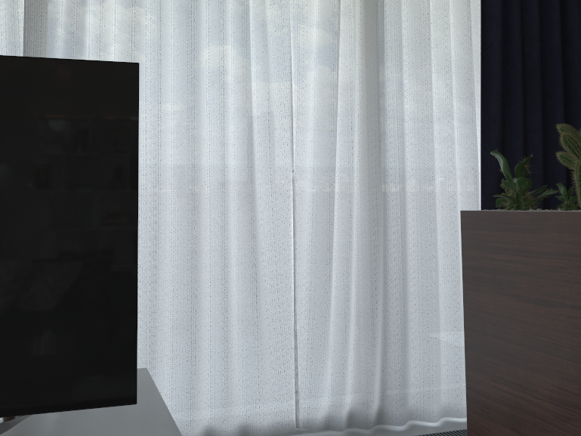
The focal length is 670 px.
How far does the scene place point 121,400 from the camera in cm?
138

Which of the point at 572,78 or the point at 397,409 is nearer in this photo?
the point at 397,409

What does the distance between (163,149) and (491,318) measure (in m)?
1.41

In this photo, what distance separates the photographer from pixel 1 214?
130cm

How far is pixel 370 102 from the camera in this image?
300cm

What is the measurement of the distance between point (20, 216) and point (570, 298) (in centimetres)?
141

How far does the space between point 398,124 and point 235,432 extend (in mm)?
1507

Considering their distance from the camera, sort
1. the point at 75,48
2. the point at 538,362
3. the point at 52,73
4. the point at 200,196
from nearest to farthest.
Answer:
the point at 52,73, the point at 538,362, the point at 75,48, the point at 200,196

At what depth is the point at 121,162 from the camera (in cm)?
137

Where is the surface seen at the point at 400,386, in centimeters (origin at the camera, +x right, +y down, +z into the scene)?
(49, 74, 305)

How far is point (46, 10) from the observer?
2.55 m

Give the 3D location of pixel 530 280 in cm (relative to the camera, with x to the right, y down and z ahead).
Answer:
(70, 18, 200)

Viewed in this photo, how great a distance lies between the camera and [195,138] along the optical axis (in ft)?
8.89

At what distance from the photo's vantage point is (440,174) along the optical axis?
10.4 ft

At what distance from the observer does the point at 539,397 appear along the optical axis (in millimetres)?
1989

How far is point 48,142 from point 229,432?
1.81 m

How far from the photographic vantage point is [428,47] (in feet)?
10.0

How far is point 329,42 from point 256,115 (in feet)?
1.52

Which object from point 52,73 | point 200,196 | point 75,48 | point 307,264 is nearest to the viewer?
point 52,73

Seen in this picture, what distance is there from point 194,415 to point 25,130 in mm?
1735

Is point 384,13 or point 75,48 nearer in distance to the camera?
point 75,48

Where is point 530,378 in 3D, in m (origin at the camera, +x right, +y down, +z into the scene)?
(0.70, 0.46, 2.02)
